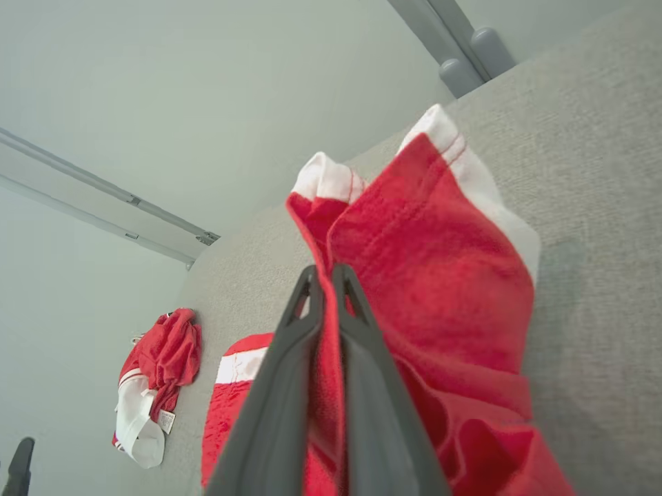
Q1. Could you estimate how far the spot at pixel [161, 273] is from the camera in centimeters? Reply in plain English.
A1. Maybe 106.2 cm.

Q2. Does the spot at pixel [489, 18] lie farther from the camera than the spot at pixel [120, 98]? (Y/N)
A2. N

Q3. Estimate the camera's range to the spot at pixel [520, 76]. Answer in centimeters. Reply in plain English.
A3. The depth is 25.3 cm.

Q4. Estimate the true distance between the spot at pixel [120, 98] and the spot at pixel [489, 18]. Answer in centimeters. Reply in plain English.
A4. About 69.1 cm.

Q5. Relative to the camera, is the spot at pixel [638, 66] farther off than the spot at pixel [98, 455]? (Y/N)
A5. N

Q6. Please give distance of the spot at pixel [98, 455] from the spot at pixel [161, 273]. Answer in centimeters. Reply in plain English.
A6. They're about 51.4 cm apart.

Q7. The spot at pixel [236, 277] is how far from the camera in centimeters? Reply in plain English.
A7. 45.4 cm, roughly.

